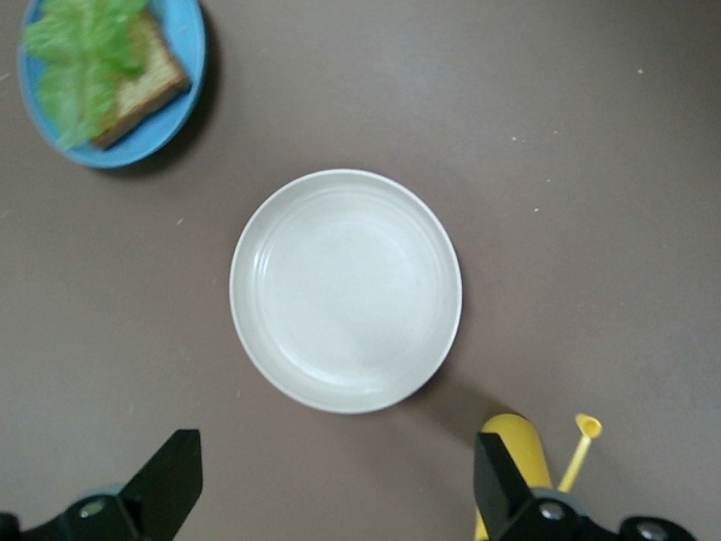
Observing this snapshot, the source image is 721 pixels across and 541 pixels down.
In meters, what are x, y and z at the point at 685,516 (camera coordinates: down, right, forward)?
(0.186, 0.245, 0.341)

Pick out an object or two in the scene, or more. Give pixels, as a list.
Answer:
- bottle (516,445)

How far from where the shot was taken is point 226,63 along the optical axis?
0.422 m

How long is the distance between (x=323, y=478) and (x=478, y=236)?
10.04 inches

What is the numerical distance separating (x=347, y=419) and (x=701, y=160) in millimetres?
342

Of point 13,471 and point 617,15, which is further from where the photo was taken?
point 13,471

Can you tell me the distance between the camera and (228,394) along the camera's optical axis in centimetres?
44.1

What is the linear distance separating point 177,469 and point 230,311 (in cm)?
31.1

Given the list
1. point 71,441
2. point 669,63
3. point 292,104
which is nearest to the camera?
point 669,63

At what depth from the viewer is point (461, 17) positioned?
0.366 metres

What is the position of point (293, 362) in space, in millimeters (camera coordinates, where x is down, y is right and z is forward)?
(80, -58, 409)

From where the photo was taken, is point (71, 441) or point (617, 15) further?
point (71, 441)

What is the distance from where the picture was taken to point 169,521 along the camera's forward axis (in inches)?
5.01

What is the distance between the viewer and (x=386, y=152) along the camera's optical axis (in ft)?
1.272

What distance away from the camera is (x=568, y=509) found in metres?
0.102

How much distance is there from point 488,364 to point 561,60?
24.2 cm

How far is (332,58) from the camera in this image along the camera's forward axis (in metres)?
0.396

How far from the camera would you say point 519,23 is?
355mm
